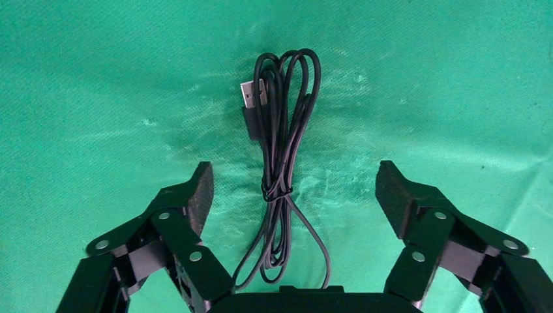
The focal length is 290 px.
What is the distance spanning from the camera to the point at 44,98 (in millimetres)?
137

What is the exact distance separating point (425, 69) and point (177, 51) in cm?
13.7

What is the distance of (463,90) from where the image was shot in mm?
172

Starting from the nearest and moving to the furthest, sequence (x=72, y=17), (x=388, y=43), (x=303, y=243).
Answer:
1. (x=72, y=17)
2. (x=388, y=43)
3. (x=303, y=243)

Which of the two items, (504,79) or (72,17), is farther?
(504,79)

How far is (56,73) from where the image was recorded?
0.134 m

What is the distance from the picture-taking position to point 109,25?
13.0 cm

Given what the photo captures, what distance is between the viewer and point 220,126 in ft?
0.505

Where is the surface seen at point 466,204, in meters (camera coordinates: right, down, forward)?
(0.136, 0.032, 0.203)

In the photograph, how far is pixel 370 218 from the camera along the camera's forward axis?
0.193 meters

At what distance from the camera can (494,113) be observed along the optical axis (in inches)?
7.07

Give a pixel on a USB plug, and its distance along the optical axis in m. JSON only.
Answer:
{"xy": [251, 98], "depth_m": 0.145}

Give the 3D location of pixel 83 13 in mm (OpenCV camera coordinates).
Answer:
(-88, -66, 127)

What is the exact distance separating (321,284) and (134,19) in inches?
7.95

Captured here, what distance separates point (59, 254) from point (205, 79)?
141mm

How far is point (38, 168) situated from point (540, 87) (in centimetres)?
29.6

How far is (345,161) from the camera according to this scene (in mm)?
174

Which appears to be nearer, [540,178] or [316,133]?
[316,133]
